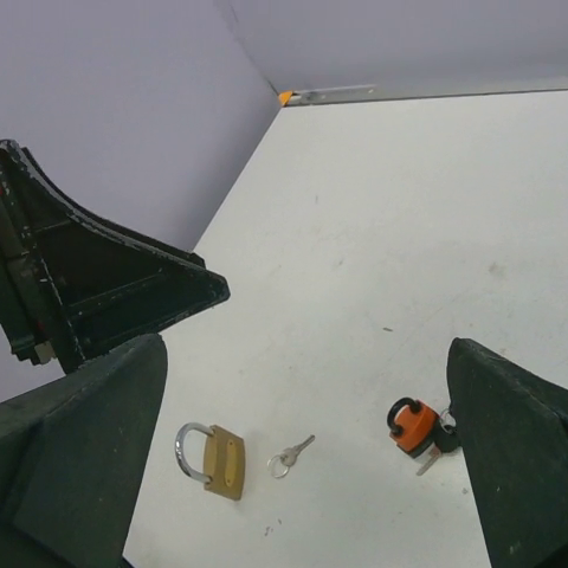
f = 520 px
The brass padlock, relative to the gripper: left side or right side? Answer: Left.
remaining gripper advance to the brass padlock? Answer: Roughly 10.8 cm.
